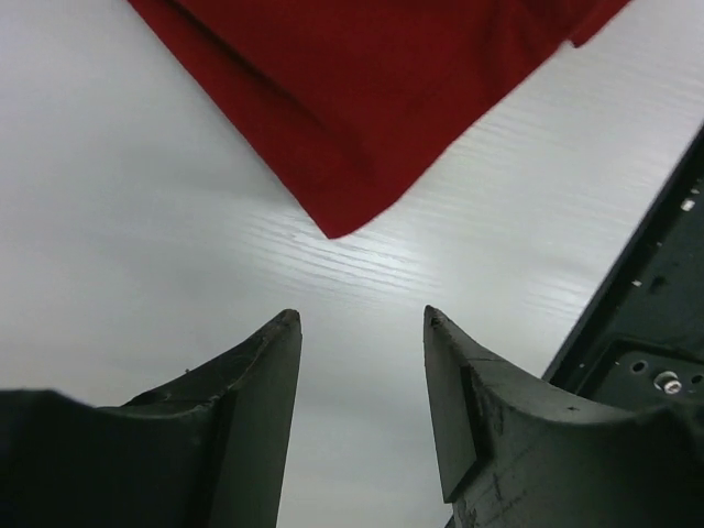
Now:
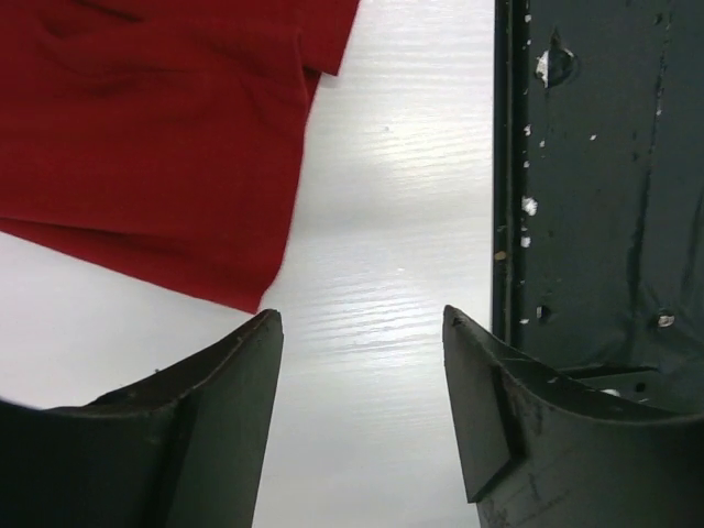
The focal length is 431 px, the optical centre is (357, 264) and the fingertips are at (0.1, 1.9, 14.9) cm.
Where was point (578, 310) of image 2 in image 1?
[687, 291]
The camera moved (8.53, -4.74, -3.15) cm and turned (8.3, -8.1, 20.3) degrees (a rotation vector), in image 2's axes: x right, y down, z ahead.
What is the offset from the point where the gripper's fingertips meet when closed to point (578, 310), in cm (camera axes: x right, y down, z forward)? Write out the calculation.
Match in image 1: (687, 291)
Lens distortion: small
Without the rotation = (687, 291) rotated by (-8.3, 8.1, -20.3) degrees = (793, 217)
Disparity in x = 793 - 578 = 215 px
Pixels from centre = 793 - 357 = 436 px
Depth = (focal length * move right - pixels from centre * move ahead) / disparity = (431 * 8.53 - 436 * (-3.15)) / 215 = (3676.43 - (-1373.4)) / 215 = 5049.83 / 215 = 23.5 cm
Right of the camera = (x - centre x) * depth / focal length = (578 - 357) * 23.5 / 431 = 12.0 cm
Down from the camera = (y - centre y) * depth / focal length = (310 - 264) * 23.5 / 431 = 2.5 cm
Offset = (right, down, depth) - fingertips = (12.0, 2.5, 23.5) - (0.1, 1.9, 14.9) = (11.9, 0.6, 8.6) cm
Would the fingertips close on that exact spot? no
